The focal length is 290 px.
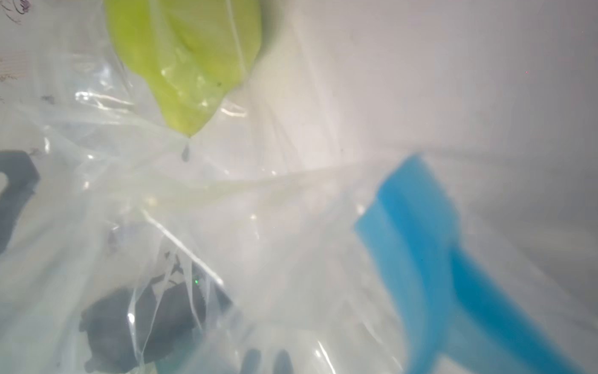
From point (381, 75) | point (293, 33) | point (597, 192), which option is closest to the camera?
point (597, 192)

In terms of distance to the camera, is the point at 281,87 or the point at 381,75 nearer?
the point at 381,75

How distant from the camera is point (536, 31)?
68 mm

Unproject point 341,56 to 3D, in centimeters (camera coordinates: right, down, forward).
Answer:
(1.3, -4.1, 10.3)

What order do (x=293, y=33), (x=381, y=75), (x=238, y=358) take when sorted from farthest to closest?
1. (x=238, y=358)
2. (x=293, y=33)
3. (x=381, y=75)

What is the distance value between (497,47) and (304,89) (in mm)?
63

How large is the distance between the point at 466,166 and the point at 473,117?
12 millimetres

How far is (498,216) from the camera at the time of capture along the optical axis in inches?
3.31

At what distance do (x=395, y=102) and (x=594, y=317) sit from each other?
6.8 cm

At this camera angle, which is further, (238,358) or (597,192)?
(238,358)

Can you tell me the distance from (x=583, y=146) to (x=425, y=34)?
0.041 meters

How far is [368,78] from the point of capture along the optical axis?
3.86 inches

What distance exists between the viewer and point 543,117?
7.1 cm

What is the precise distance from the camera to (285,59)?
12.1 cm

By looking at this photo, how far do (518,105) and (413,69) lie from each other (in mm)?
26

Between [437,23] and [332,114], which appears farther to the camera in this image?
[332,114]

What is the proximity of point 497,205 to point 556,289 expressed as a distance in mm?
23

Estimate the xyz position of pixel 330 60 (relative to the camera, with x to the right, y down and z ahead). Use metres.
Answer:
(0.010, -0.042, 0.107)

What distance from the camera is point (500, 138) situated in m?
0.078

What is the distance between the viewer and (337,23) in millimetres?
101

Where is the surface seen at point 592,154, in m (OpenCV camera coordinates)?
(0.058, -0.006, 0.067)

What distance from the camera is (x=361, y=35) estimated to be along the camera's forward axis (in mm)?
96

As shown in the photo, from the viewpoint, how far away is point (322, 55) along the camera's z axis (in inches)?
4.30
